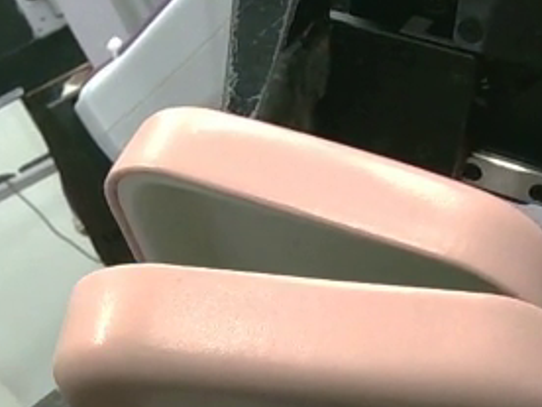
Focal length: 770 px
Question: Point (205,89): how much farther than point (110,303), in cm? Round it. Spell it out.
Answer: twenty-eight centimetres

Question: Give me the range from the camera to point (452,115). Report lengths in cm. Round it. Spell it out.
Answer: twenty centimetres

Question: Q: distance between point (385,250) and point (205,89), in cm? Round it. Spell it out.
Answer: twenty-eight centimetres

